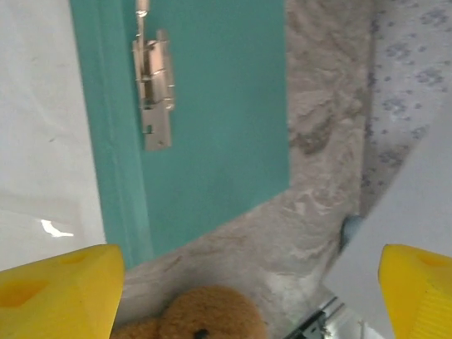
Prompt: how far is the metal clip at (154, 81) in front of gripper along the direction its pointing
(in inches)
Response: Something like 8.8 inches.

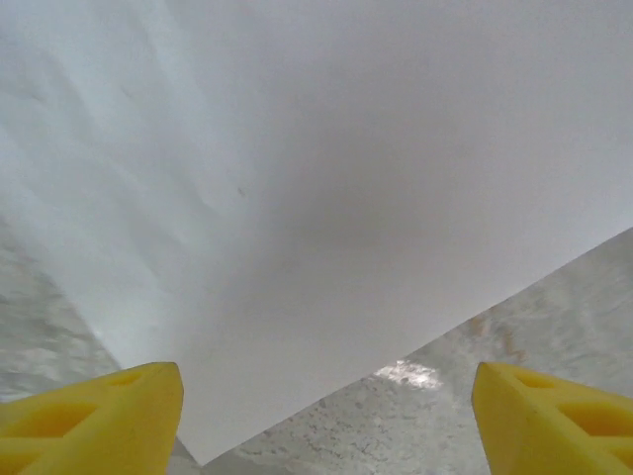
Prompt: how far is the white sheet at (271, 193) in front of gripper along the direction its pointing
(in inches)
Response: Something like 1.7 inches.

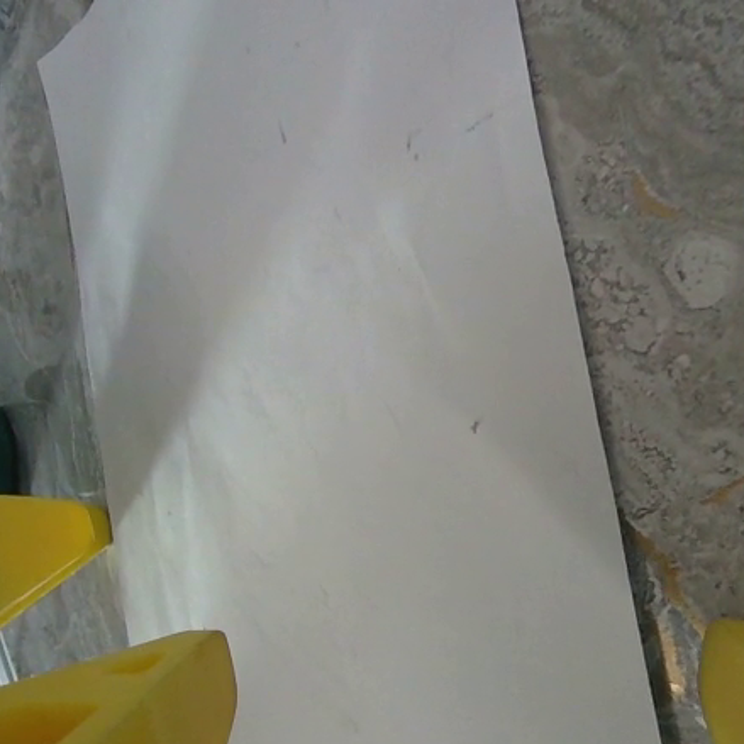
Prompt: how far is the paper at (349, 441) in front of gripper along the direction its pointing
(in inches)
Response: Something like 2.5 inches.

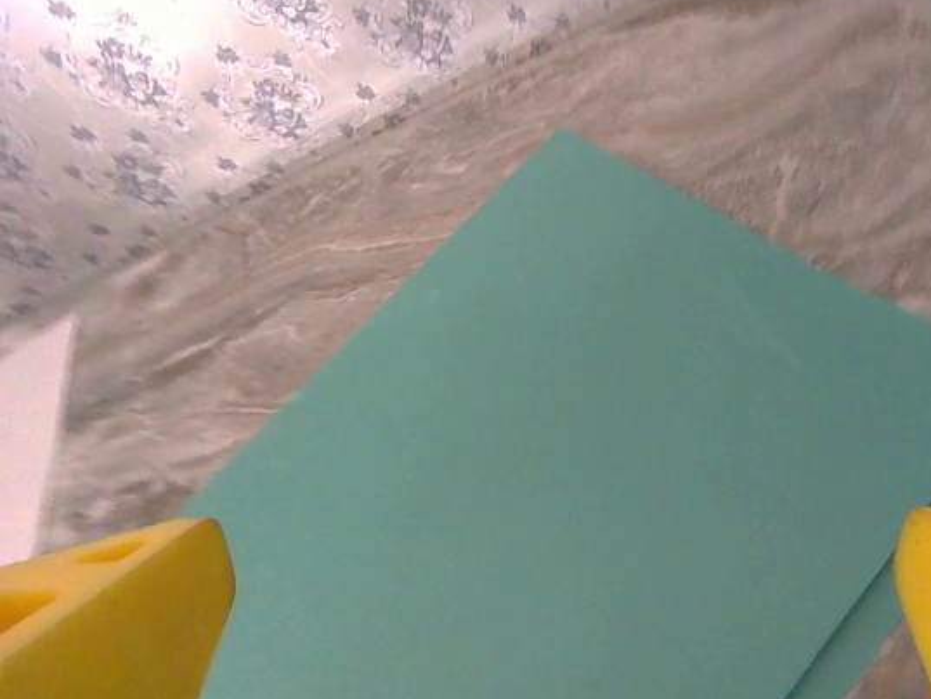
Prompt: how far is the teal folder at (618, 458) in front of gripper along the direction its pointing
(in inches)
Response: Something like 5.5 inches.

